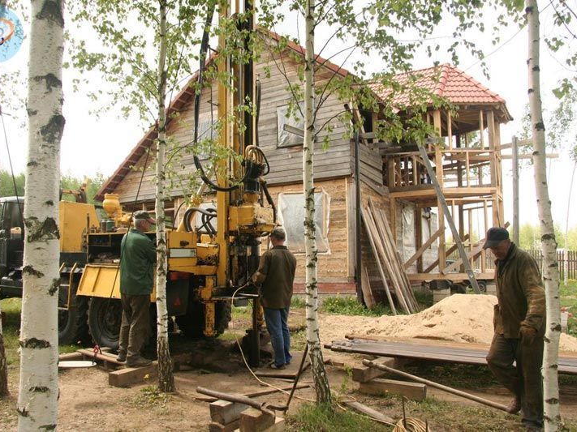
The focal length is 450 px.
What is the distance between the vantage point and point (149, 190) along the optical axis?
1710 cm

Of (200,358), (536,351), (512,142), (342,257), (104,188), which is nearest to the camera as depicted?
(536,351)

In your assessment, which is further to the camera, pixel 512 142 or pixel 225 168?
pixel 512 142

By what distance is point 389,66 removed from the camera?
5.12 m

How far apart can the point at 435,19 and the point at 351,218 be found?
798 centimetres

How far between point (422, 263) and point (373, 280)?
3.41m

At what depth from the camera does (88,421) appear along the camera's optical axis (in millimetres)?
4353

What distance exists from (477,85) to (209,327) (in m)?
11.6

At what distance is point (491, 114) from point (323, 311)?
7.31m

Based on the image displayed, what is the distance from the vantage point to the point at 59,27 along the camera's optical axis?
234cm

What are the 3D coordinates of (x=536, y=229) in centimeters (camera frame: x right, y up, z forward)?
(3821, -212, 6989)

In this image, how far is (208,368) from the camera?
6.54 meters

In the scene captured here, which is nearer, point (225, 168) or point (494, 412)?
point (494, 412)

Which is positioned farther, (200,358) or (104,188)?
(104,188)

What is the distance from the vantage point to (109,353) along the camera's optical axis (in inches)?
257

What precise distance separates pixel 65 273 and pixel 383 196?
9.42 m

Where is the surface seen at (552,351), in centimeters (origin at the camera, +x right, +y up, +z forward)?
(175, -90, 302)

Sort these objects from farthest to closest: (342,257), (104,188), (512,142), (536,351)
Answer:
(104,188)
(342,257)
(512,142)
(536,351)

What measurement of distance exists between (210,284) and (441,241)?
362 inches

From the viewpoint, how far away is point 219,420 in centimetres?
390

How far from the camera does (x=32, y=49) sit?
2.27m

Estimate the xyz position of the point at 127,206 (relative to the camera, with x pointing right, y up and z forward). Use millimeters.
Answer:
(-6492, 391, 18066)

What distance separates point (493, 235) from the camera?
14.2ft
